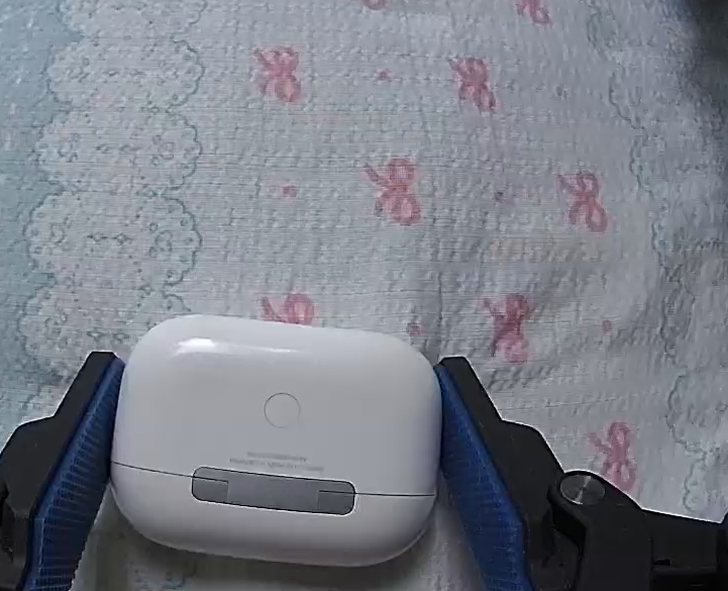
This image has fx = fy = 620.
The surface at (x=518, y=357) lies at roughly 5.1 in from the camera.
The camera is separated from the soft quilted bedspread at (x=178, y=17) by 5.4 in.
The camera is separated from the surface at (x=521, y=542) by 3.0 in.
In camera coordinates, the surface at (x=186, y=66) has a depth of 5.3 in.
